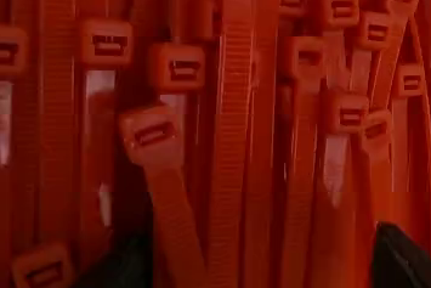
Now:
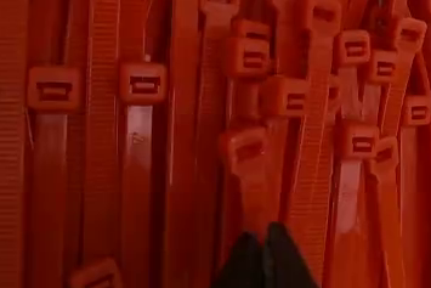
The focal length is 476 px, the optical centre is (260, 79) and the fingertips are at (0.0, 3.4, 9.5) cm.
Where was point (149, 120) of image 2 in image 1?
[112, 87]
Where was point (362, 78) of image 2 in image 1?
[351, 42]
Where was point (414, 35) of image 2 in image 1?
out of view
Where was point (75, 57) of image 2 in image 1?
[23, 13]
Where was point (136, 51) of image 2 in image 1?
[98, 7]
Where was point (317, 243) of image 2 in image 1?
[300, 225]
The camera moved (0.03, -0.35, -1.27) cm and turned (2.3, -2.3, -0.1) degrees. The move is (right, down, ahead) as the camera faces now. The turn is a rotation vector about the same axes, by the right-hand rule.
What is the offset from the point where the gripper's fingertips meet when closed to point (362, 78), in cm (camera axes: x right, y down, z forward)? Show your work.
In image 1: (351, 42)
Lens distortion: small
Corrected for the turn = (351, 42) rotated by (-2.3, 2.3, 0.1) degrees = (371, 61)
Disparity in y = 61 − 78 = -17 px
Pixels from centre = 61 − 79 = -18 px
Depth = (focal length × move down − pixels from centre × move ahead) ÷ disparity = (476 × (-0.35) − (-18) × (-1.27)) ÷ (-17) = (-166.6 − 22.86) ÷ (-17) = -189.46 ÷ (-17) = 11.1 cm
Right of the camera = (x − centre x) × depth ÷ focal length = (362 − 260) × 11.1 ÷ 476 = 2.4 cm
Down from the camera = (y − centre y) × depth ÷ focal length = (78 − 79) × 11.1 ÷ 476 = 0.0 cm
From the fingertips = (right, down, depth) − fingertips = (2.4, 0.0, 11.1) − (0.0, 3.4, 9.5) = (2.4, -3.4, 1.6) cm
If I closed now, would that point be between the fingertips? no
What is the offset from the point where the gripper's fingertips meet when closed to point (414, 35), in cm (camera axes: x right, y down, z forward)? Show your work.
In image 1: out of view, so can't triangulate
Depth ≈ 12.3 cm
Right of the camera = (x − centre x) × depth ÷ focal length = (414 − 260) × 12.3 ÷ 476 = 4.0 cm
Down from the camera = (y − centre y) × depth ÷ focal length = (35 − 79) × 12.3 ÷ 476 = -1.1 cm
From the fingertips = (right, down, depth) − fingertips = (4.0, -1.1, 12.3) − (0.0, 3.4, 9.5) = (4.0, -4.5, 2.8) cm
If I closed now, would that point be between the fingertips? no
